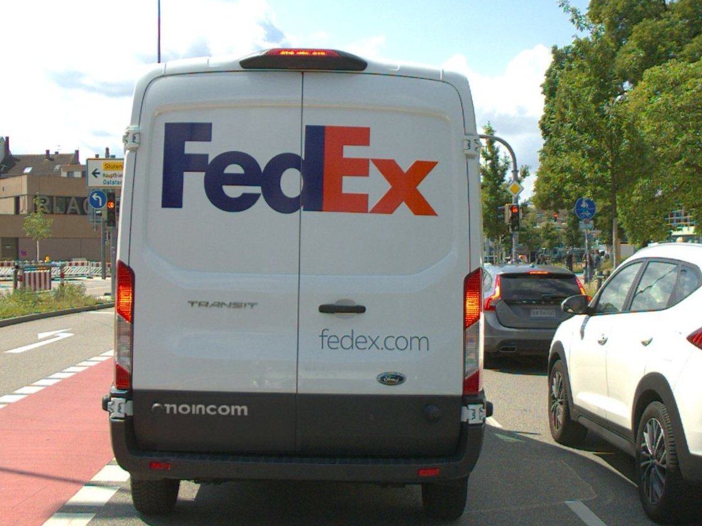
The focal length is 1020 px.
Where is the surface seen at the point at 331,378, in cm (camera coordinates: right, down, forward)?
(-10, 55, 512)

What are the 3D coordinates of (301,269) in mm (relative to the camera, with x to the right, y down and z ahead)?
(-249, 32, 5151)

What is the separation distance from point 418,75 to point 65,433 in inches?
196

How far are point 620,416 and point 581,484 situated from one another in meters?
0.53

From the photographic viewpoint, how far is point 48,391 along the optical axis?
37.6 feet

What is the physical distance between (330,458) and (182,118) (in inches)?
71.7

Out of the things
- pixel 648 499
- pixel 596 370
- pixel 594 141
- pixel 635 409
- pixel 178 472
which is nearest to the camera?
pixel 178 472

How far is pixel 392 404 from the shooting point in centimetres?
510

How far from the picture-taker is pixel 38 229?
71784 millimetres

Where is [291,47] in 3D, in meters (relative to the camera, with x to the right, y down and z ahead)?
(-0.31, -1.05, 5.18)

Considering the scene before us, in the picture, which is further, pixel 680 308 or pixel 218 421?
pixel 680 308

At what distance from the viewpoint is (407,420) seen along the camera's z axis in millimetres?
5103

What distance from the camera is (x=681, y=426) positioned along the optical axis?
5.94 meters

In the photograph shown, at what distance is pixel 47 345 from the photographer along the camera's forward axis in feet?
55.7

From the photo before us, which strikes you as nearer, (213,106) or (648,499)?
(213,106)

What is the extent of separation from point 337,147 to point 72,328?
1624cm

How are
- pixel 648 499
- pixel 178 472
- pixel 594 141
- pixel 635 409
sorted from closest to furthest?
pixel 178 472 < pixel 648 499 < pixel 635 409 < pixel 594 141

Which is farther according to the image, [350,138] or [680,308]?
[680,308]

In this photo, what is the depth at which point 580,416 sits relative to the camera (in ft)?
27.4

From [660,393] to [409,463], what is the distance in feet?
7.23

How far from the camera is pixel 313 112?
5.25 meters

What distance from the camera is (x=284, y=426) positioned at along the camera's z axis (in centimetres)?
501

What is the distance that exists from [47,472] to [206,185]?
302 cm
